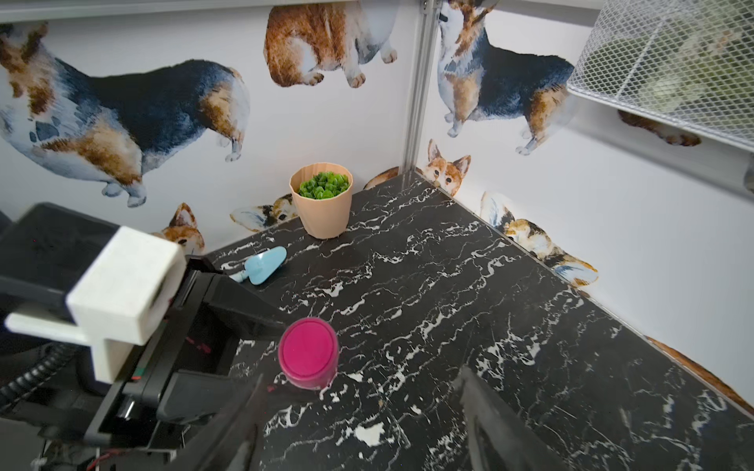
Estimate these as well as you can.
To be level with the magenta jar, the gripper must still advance 44 millimetres.
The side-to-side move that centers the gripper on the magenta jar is 34 millimetres left.
